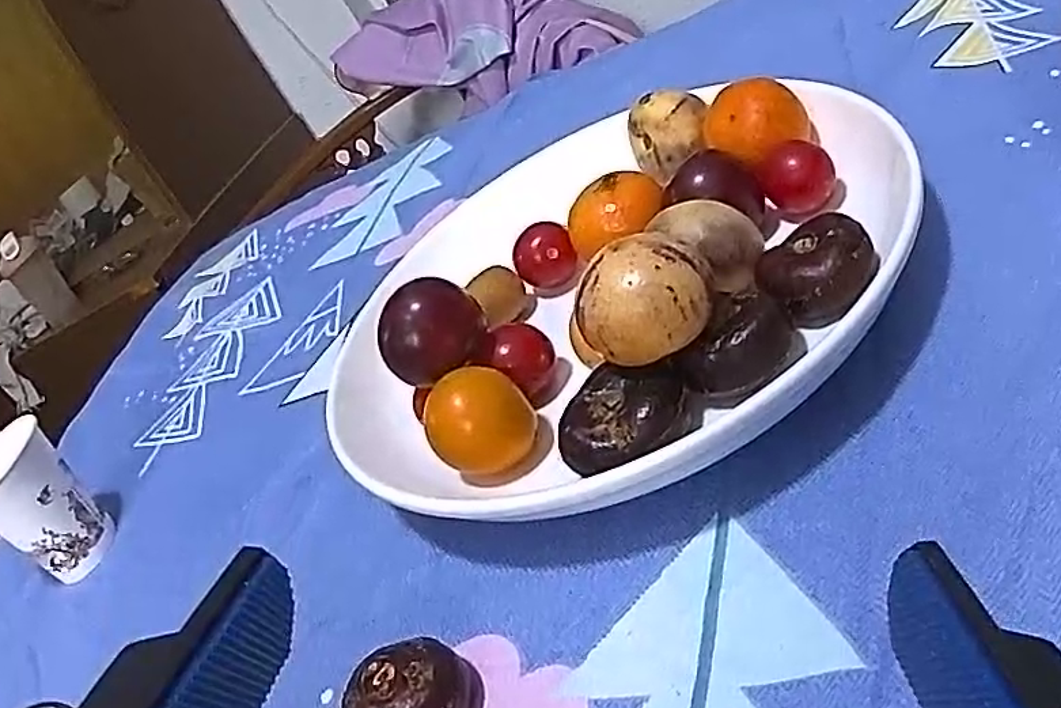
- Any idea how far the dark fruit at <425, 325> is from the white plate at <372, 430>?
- Roughly 5.9 cm.
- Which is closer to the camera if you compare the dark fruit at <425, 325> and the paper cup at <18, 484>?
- The dark fruit.
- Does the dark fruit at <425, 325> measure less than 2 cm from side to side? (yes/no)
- No.
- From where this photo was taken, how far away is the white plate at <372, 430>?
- Roughly 32.4 cm.
